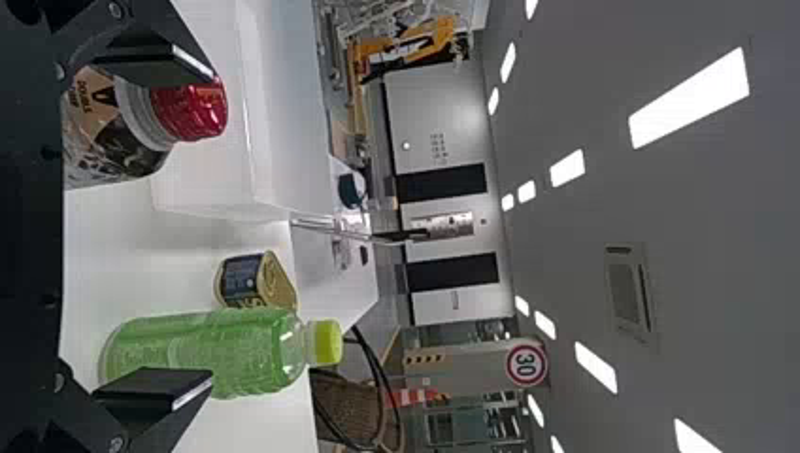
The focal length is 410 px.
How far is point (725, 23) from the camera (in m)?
2.245
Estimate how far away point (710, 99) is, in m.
2.361
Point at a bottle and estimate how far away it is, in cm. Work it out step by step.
Pixel: (253, 344)
Opposite edges: (104, 353), (340, 353)
Span in the image = 340 − 104 = 236 px
Physical span ≈ 15.3 cm
Depth = focal length × physical span / span in the image = 410 × 15.3 / 236 = 26.6 cm
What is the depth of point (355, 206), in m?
1.523
